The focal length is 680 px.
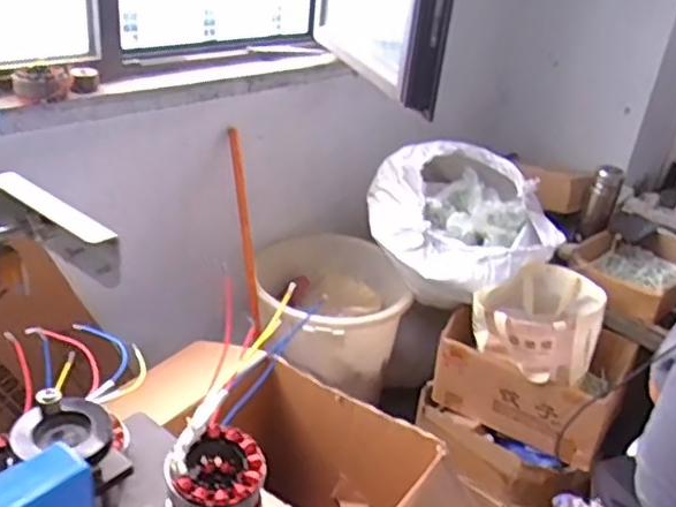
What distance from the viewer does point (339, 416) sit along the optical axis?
4.110ft

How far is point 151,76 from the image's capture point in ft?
4.544

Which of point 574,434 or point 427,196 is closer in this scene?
point 574,434

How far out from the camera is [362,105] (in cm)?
164.1

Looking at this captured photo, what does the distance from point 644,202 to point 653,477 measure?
104.9 centimetres

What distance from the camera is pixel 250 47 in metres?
1.534

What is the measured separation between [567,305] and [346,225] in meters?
0.626

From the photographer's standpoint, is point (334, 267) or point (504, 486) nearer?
point (504, 486)

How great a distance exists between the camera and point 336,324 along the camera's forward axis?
4.894ft

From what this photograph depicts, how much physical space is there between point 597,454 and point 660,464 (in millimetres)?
437

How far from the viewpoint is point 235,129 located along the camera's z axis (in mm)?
1499

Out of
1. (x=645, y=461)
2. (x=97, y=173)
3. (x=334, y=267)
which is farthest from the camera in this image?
(x=334, y=267)

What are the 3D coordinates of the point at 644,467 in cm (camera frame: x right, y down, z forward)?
(44.6, 31.1, 99.0)

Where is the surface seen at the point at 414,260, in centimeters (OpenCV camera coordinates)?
(16.8, 1.7, 150.5)

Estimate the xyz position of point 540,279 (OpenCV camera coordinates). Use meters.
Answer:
(0.431, 0.055, 1.443)

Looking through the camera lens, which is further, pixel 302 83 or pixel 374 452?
pixel 302 83

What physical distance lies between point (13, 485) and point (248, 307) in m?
1.330

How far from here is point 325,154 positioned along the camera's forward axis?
5.629ft

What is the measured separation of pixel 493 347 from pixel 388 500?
370 millimetres

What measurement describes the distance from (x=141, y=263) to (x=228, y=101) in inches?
15.49

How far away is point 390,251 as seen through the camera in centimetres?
153.7

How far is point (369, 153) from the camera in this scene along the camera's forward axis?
5.687 feet

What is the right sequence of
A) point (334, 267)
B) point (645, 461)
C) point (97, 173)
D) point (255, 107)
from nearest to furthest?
1. point (645, 461)
2. point (97, 173)
3. point (255, 107)
4. point (334, 267)
